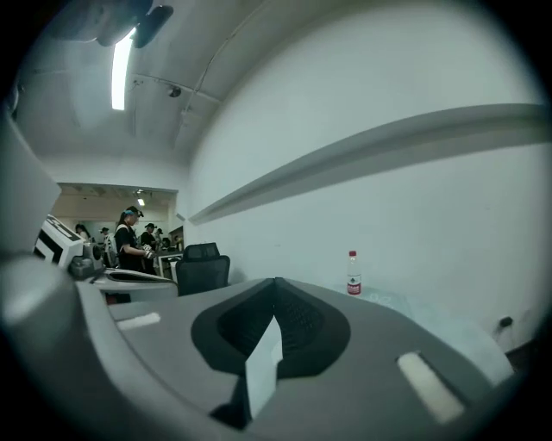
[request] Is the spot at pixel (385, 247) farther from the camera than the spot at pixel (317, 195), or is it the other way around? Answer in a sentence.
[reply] Between the spot at pixel (317, 195) and the spot at pixel (385, 247), the one that lies farther from the camera is the spot at pixel (317, 195).
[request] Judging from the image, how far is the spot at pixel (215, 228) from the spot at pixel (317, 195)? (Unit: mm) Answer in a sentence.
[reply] The real-world distance between the spot at pixel (215, 228) and the spot at pixel (317, 195) is approximately 1527 millimetres.
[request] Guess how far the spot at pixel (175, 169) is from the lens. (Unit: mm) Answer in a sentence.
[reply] The spot at pixel (175, 169) is at a depth of 2390 millimetres.
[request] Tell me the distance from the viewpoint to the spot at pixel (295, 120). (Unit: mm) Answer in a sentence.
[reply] Along the camera's viewing axis, the spot at pixel (295, 120) is 685 millimetres out.
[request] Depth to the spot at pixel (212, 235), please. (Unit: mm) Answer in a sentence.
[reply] In camera coordinates, the spot at pixel (212, 235) has a depth of 1830 millimetres.
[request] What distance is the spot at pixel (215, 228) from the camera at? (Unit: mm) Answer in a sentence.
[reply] The estimated depth of the spot at pixel (215, 228) from the camera is 1761 millimetres.
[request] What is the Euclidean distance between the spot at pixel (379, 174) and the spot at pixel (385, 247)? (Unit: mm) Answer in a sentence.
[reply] The straight-line distance between the spot at pixel (379, 174) and the spot at pixel (385, 247) is 370 millimetres.
